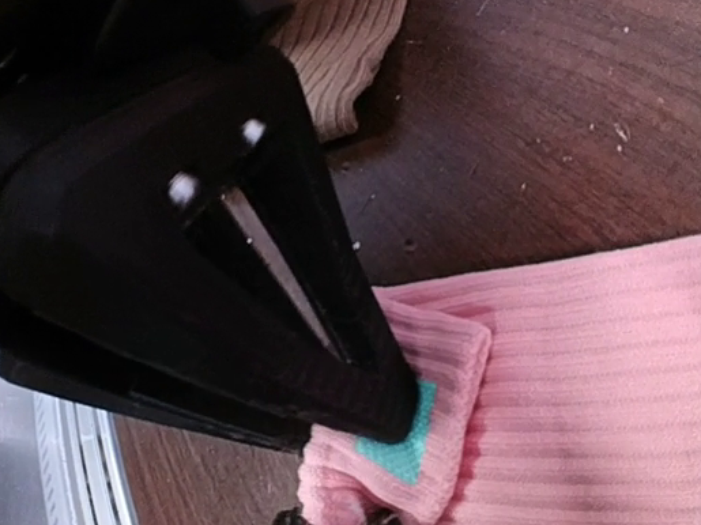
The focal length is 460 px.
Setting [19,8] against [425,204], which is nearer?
[19,8]

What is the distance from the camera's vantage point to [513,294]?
0.09 metres

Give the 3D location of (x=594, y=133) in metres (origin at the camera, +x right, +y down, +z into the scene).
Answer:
(0.054, -0.029, 0.091)

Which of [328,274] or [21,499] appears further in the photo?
[21,499]

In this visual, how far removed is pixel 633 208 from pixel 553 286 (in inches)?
0.94

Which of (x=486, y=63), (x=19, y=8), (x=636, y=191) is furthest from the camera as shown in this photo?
(x=486, y=63)

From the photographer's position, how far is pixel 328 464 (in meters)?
0.09

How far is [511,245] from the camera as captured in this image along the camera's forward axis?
98 mm

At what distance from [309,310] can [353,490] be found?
0.04 meters

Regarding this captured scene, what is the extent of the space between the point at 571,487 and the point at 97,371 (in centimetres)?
8.8

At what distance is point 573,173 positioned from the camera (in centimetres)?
9.2

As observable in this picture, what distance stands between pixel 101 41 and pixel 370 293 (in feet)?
0.21

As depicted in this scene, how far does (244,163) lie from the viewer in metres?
0.08

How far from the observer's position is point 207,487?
0.14 m

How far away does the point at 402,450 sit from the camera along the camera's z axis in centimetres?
8.7

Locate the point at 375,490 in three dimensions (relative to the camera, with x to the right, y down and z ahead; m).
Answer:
(0.005, 0.046, 0.086)

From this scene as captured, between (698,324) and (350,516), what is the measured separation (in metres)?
0.08

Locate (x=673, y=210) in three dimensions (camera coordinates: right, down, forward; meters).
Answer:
(0.064, -0.011, 0.076)

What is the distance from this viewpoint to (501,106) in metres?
0.11

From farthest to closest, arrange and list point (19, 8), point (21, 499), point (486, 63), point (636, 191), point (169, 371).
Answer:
point (21, 499) → point (486, 63) → point (636, 191) → point (169, 371) → point (19, 8)

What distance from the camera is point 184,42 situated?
0.203 ft

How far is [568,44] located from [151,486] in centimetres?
21.3

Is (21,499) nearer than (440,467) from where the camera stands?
No
